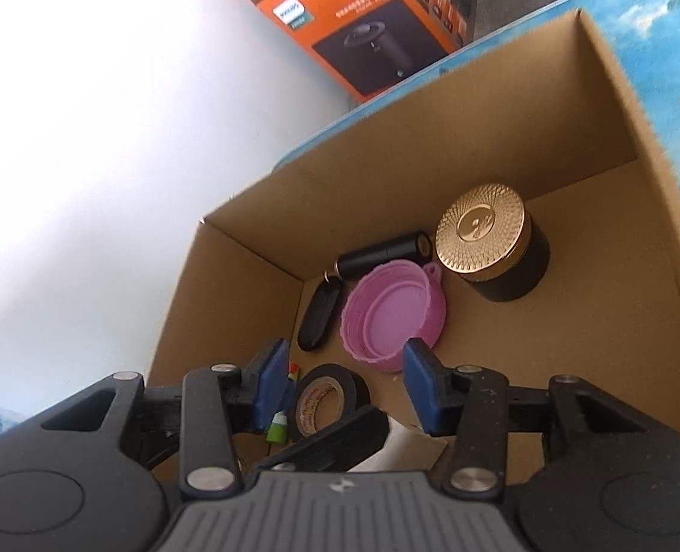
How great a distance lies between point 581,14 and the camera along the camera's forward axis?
0.160 meters

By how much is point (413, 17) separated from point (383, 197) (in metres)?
1.062

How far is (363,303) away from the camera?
325 mm

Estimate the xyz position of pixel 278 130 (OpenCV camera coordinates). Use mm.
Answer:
(-189, -442, 1308)

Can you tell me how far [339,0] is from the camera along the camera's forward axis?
110.0 cm

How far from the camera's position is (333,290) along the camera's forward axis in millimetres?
367

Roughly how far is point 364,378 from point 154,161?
0.907 m

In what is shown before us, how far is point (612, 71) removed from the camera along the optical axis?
0.135m

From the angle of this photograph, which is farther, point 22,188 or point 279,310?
point 22,188

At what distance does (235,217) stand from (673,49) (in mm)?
372

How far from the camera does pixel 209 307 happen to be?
340 millimetres

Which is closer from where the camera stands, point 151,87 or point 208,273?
point 208,273

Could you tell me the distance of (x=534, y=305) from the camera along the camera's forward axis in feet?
0.804

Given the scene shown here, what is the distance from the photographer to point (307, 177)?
0.297 metres

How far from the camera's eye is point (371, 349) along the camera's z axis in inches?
12.12

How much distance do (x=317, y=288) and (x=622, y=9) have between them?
372 mm

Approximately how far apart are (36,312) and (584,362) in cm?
92.4

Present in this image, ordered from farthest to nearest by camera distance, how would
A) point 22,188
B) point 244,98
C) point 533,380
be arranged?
point 244,98 > point 22,188 > point 533,380

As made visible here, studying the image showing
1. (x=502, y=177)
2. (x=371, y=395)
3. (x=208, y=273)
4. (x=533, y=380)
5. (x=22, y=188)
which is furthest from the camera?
(x=22, y=188)

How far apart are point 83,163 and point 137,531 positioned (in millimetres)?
1027

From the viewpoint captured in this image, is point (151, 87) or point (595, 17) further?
point (151, 87)

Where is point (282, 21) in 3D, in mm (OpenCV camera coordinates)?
(-181, -788, 1226)

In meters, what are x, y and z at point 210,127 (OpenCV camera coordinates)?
(-0.353, -0.400, 1.136)
